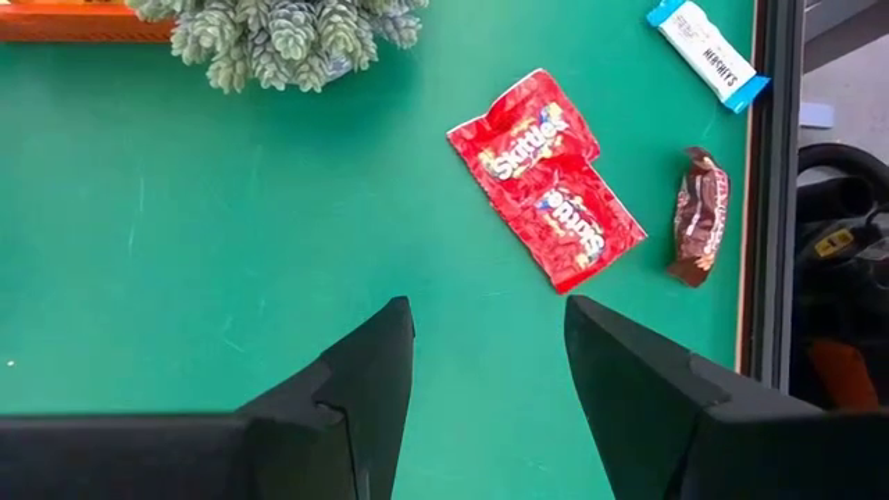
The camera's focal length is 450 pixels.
Nearest to the fingers out of the blue-white wrapper and the dark brown bar? Reply in plain English.

The dark brown bar.

